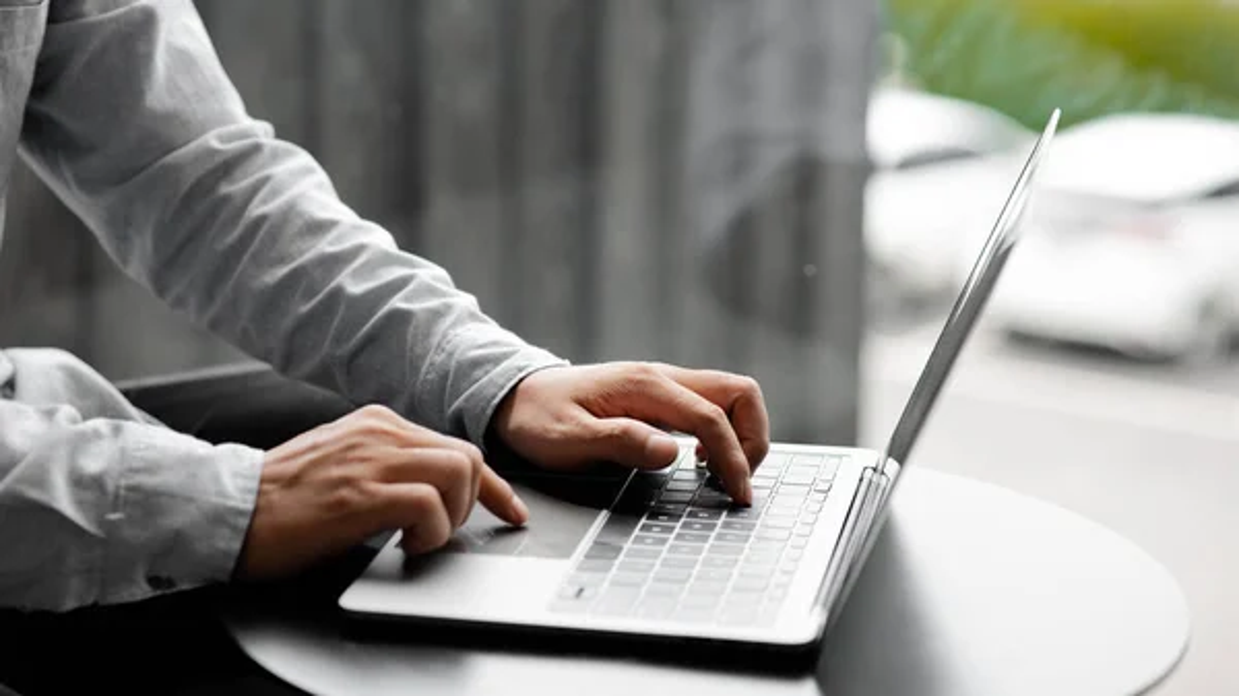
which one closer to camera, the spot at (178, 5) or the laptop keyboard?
laptop keyboard

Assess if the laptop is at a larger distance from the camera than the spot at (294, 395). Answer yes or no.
no

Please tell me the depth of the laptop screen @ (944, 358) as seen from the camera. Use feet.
4.0

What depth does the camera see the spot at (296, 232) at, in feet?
5.0

